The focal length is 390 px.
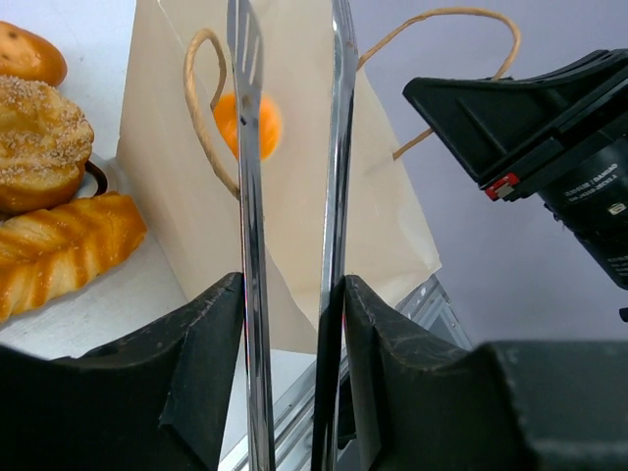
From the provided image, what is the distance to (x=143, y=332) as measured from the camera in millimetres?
90

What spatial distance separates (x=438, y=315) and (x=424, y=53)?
0.49 m

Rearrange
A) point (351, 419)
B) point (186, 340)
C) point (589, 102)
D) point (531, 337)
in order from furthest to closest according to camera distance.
point (531, 337) > point (351, 419) > point (589, 102) > point (186, 340)

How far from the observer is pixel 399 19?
58.2 centimetres

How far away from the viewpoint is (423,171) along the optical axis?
27.22 inches

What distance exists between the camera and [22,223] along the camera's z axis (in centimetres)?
37.5

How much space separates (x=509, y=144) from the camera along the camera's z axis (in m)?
0.23

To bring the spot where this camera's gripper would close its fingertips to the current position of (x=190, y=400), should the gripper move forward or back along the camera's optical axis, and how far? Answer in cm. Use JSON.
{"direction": "back", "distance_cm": 6.2}

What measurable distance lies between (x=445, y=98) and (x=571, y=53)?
367 mm

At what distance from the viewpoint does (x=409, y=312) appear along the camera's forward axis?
0.73 meters

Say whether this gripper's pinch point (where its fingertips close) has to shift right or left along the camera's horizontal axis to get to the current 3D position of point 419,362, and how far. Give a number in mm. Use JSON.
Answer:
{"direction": "right", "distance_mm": 24}

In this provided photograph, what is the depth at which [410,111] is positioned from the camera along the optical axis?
0.65m

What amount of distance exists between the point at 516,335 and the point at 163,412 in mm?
810

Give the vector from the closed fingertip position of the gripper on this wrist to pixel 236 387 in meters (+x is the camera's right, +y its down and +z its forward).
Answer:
(-0.086, 0.177, 0.353)

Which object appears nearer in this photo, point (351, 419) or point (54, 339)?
point (54, 339)

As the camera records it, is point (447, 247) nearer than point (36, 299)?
No

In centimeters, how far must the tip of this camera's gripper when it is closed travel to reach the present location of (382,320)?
5.8

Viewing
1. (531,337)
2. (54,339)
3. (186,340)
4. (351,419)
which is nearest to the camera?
(186,340)

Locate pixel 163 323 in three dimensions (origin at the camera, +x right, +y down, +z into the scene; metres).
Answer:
(-0.036, 0.021, 0.096)

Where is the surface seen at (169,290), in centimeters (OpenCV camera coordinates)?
(-17.2, 6.5, 48.2)

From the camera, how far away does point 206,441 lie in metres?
0.10

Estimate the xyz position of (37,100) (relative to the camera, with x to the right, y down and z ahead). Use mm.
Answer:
(-258, -133, 366)

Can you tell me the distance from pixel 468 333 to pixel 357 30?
24.71 inches

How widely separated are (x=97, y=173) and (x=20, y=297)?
0.557 ft

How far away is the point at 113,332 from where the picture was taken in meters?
0.43

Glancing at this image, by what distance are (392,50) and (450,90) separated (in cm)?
43.2
